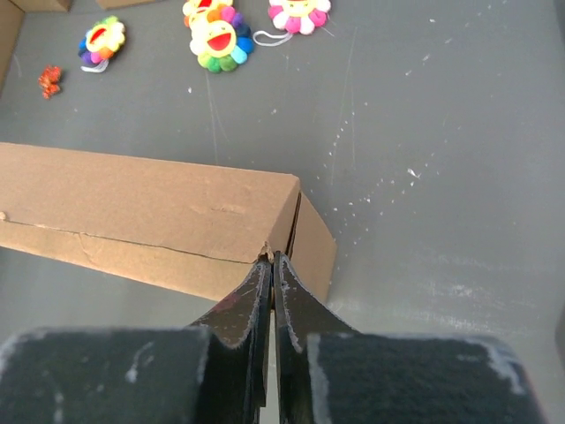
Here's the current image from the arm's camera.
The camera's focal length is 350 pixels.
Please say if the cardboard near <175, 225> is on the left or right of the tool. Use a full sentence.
Compared with the jaws, the cardboard near <175, 225> is off to the left.
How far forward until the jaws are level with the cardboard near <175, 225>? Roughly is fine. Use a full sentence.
Along the tool axis, the cardboard near <175, 225> sits beyond the tool tip by 28 millimeters.
